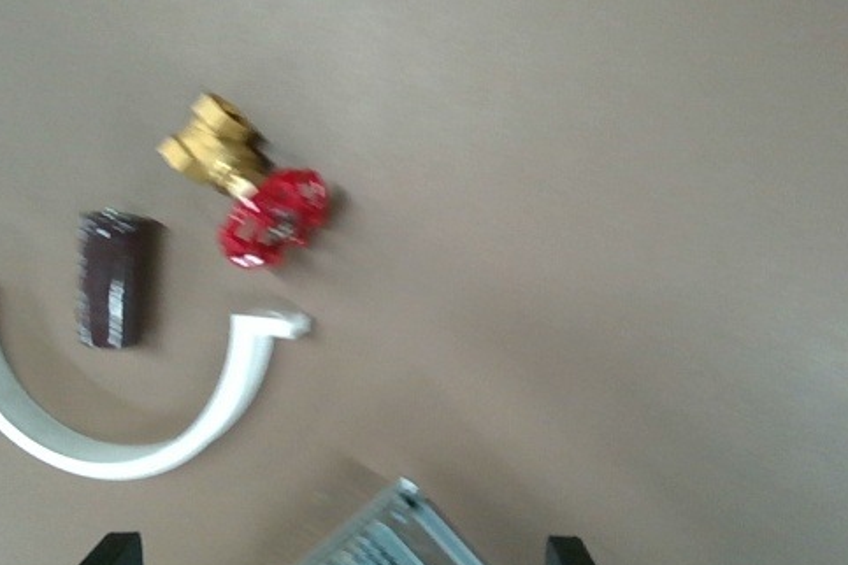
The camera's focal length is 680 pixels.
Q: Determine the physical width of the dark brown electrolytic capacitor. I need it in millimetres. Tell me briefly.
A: Width-wise, the dark brown electrolytic capacitor comes in at 32 millimetres.
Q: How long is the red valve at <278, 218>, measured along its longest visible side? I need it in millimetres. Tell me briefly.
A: The length of the red valve at <278, 218> is about 51 millimetres.
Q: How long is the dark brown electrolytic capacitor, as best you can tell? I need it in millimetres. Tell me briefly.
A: The actual length of the dark brown electrolytic capacitor is close to 64 millimetres.
